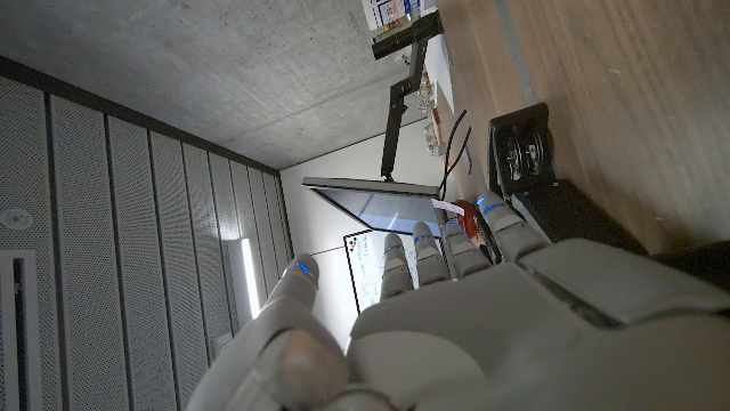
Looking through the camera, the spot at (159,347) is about 125.7 centimetres away.
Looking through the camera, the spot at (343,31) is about 123.8 centimetres away.
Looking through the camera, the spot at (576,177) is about 21.0 centimetres away.
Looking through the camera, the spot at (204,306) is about 153.9 centimetres away.
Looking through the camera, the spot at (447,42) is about 56.3 centimetres away.
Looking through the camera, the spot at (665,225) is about 14.1 centimetres away.
